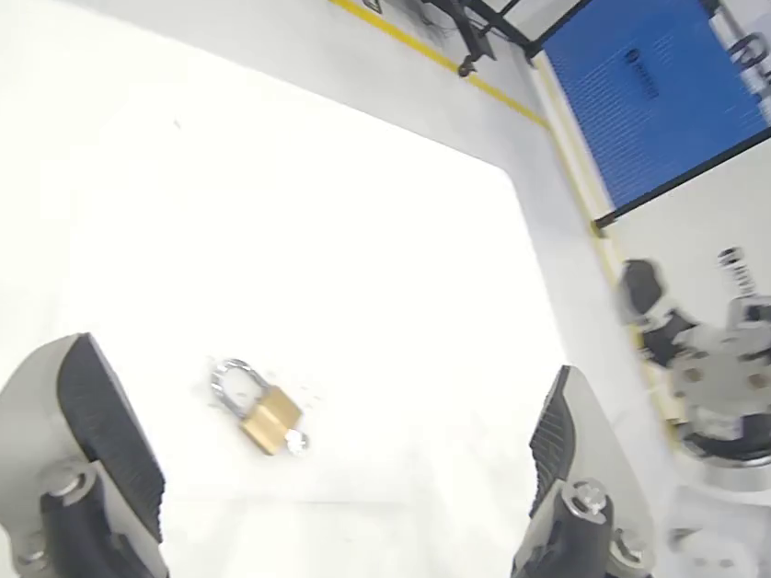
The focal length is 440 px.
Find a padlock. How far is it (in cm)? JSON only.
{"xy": [272, 421], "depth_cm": 34.6}
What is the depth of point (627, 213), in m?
2.922
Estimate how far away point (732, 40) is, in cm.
243.0
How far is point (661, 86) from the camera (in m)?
2.655
